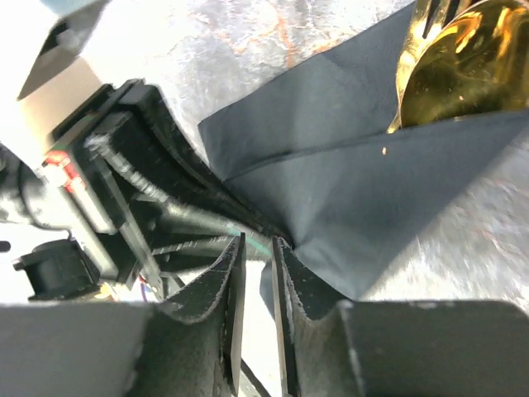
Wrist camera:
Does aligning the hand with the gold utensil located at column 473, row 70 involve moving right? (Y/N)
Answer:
Y.
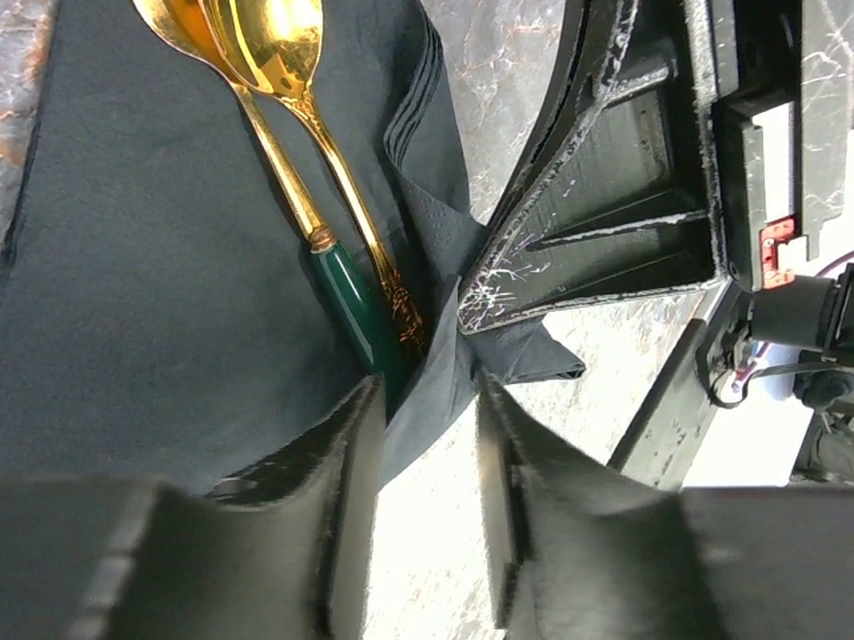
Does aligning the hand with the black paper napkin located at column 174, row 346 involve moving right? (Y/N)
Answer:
N.
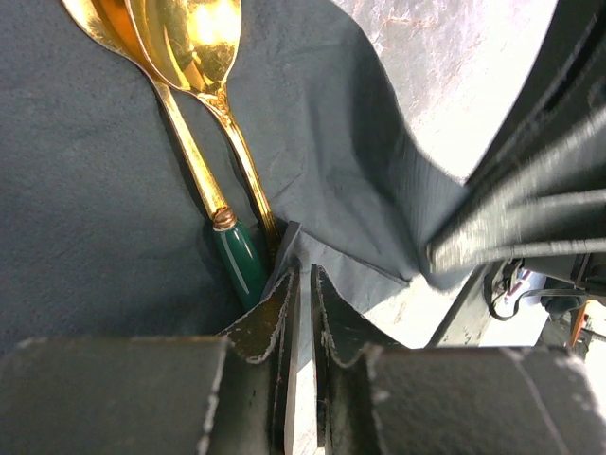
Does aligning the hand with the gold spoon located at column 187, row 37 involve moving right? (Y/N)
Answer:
N.
